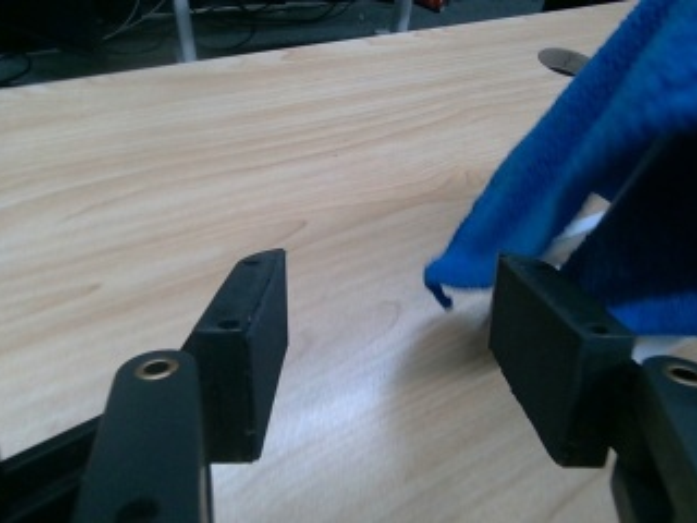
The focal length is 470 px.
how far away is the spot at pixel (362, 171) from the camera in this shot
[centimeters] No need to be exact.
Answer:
I'd estimate 27 centimeters.
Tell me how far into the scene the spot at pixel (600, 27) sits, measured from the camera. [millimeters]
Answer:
439 millimeters from the camera.
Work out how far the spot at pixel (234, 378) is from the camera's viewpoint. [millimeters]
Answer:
Roughly 75 millimeters.
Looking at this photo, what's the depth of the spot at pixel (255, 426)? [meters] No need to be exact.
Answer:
Somewhere near 0.08 meters.
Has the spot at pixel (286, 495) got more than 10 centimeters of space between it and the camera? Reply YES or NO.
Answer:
YES
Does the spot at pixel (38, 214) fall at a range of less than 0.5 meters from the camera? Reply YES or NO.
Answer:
YES
